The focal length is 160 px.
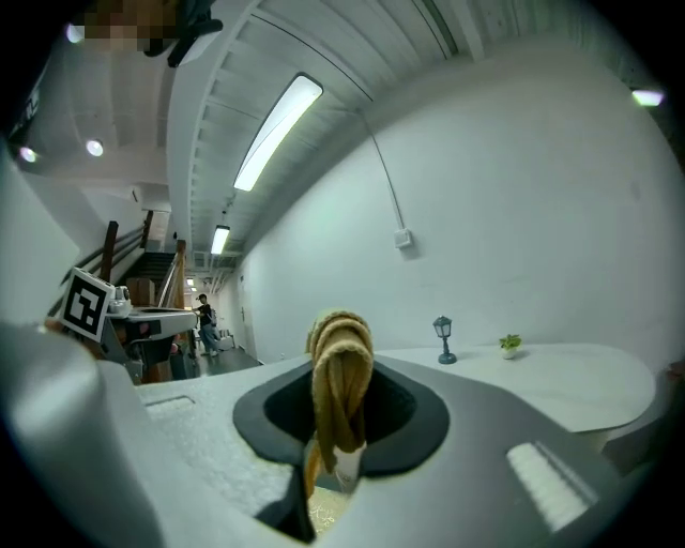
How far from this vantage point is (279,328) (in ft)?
6.161

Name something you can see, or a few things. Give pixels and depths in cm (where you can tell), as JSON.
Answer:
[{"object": "plant", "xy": [512, 345]}, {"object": "small lamp", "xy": [443, 337], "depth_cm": 52.5}]

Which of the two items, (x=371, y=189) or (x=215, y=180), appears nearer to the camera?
(x=371, y=189)

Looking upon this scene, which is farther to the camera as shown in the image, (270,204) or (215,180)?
(270,204)

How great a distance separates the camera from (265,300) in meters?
2.188

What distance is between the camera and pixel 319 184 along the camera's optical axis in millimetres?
1347

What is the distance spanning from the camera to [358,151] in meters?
1.039

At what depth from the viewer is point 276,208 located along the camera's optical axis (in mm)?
1970

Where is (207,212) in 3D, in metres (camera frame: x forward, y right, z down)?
(1.947, -2.051, -0.914)

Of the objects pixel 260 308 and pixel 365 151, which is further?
pixel 260 308

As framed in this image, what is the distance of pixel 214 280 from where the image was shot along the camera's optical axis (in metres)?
4.157

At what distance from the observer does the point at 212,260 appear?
3.343 meters

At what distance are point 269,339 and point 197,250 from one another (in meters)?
2.611

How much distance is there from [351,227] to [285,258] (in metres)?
0.991

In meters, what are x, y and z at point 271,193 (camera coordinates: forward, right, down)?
(1.944, -0.949, -1.070)

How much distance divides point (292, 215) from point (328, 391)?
5.918ft

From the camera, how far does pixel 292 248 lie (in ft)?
5.373

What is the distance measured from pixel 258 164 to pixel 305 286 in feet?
3.685
